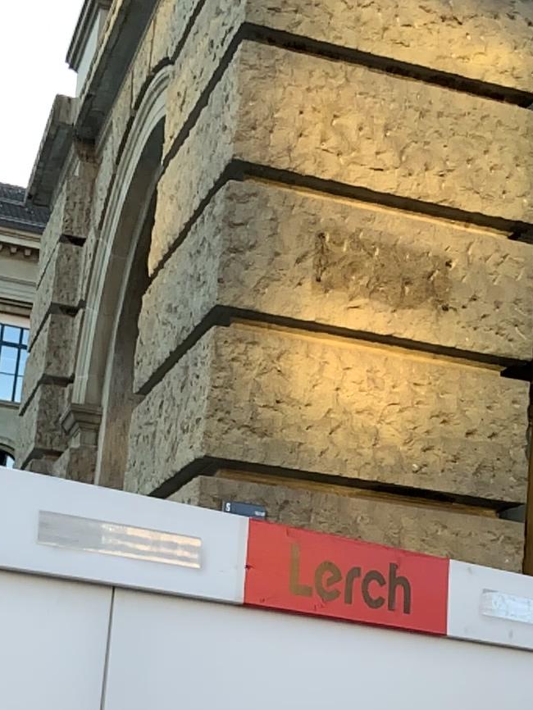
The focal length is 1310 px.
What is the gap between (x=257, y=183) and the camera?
4.50m

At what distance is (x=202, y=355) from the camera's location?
4.28 meters

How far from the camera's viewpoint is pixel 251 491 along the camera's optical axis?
163 inches

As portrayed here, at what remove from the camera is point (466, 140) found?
15.5 feet

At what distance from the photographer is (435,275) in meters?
4.53

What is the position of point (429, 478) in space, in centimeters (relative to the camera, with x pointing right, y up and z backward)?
(54, -41, -431)

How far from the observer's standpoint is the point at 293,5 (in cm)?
467

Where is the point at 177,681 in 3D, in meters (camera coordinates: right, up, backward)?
(-0.14, -0.52, -2.05)

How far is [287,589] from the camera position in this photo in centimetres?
221

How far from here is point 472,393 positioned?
14.6 ft

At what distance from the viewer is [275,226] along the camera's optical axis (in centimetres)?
443
